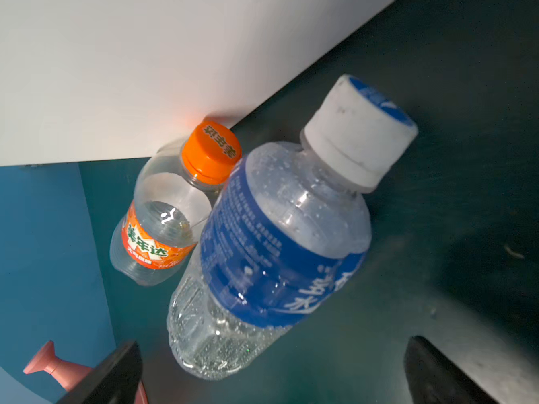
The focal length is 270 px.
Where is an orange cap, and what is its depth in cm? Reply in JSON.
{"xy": [212, 149], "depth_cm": 14.0}
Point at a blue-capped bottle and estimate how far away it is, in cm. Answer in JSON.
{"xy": [285, 237], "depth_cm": 8.9}
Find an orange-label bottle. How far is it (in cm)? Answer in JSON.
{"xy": [154, 254], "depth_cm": 18.4}
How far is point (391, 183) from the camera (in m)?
0.117
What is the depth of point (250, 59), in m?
0.109
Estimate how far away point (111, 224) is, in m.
0.448
